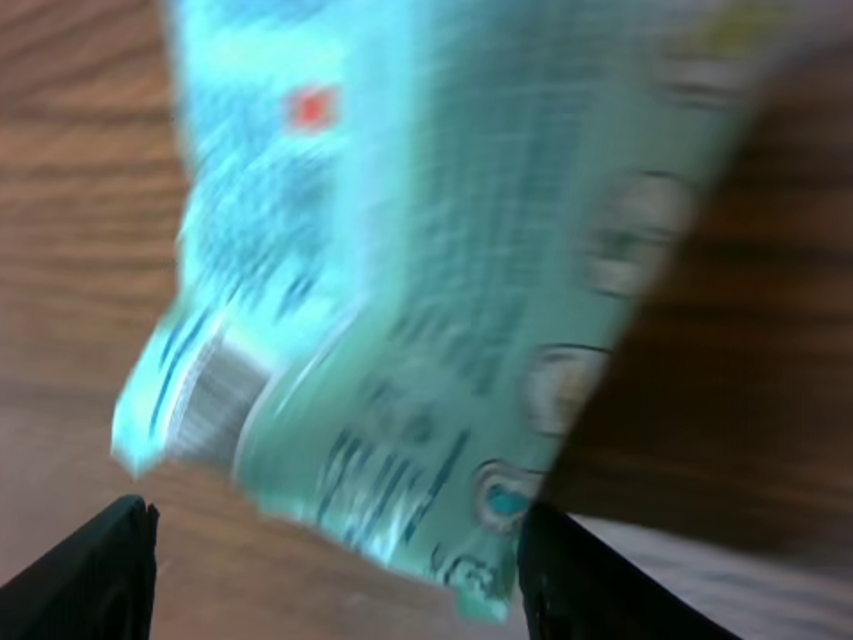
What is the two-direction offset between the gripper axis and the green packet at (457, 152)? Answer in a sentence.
The gripper should go 1.6 centimetres to the right and 5.8 centimetres up.
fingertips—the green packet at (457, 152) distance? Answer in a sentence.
The distance from the fingertips to the green packet at (457, 152) is 6.2 centimetres.
